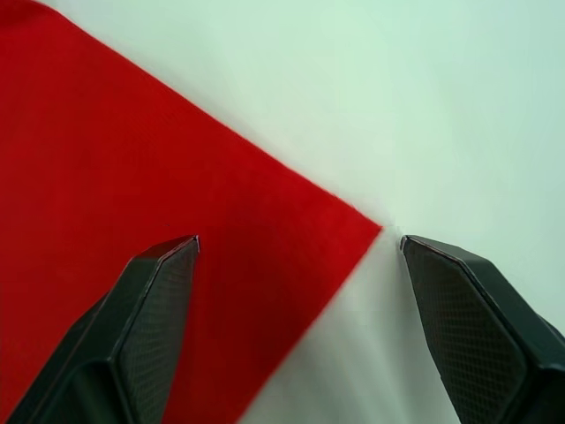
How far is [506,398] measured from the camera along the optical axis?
0.058 metres

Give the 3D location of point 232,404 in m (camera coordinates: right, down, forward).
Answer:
(-0.013, 0.052, 0.092)

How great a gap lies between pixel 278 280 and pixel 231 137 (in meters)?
0.051

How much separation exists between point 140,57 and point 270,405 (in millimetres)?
131

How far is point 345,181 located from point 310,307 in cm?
4.0

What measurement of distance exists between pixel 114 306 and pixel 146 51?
0.111 metres

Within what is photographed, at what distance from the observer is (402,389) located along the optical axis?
0.302ft

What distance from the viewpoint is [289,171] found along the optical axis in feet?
0.368

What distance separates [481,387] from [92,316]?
7.3cm

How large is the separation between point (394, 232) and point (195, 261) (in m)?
0.060

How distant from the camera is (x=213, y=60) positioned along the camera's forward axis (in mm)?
131

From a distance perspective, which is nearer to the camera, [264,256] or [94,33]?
[264,256]

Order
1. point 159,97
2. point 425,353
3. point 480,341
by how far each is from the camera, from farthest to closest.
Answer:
point 159,97 > point 425,353 > point 480,341

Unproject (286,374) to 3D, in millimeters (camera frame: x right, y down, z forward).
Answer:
(1, 45, 95)

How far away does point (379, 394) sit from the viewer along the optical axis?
92 mm

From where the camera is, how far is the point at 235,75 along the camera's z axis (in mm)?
127

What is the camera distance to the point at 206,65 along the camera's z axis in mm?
130

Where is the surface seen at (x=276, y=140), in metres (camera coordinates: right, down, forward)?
(-0.002, -0.023, 0.116)

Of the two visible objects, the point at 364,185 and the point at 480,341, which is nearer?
the point at 480,341

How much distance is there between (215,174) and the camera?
114mm

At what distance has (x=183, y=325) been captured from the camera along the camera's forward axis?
8.2 centimetres

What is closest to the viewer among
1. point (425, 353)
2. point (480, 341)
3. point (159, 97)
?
point (480, 341)
